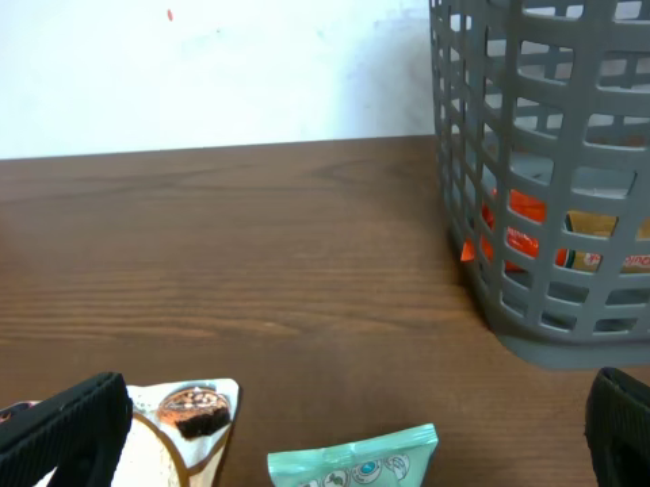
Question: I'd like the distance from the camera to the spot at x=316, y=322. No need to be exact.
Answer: 33 centimetres

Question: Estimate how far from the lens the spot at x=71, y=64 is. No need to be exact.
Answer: 56 centimetres

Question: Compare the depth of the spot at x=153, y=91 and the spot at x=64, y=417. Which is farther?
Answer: the spot at x=153, y=91

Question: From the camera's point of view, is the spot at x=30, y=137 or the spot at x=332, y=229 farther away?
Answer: the spot at x=30, y=137

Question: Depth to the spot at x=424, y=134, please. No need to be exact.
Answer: 60 centimetres

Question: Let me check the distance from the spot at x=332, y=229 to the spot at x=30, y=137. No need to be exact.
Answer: 48 centimetres

